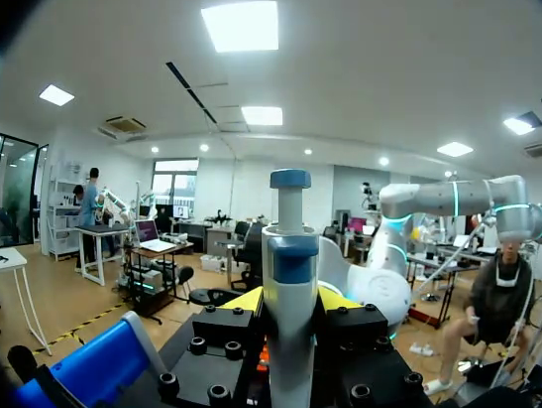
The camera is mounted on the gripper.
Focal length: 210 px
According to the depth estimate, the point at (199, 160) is 549 centimetres from the camera.
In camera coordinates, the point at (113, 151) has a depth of 401 centimetres.
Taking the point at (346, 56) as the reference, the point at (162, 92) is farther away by 72 centimetres.
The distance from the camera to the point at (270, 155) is 518 centimetres.
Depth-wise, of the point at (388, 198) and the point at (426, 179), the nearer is the point at (388, 198).
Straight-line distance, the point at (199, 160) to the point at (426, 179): 675 centimetres.
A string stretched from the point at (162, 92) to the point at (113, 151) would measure 301 centimetres.
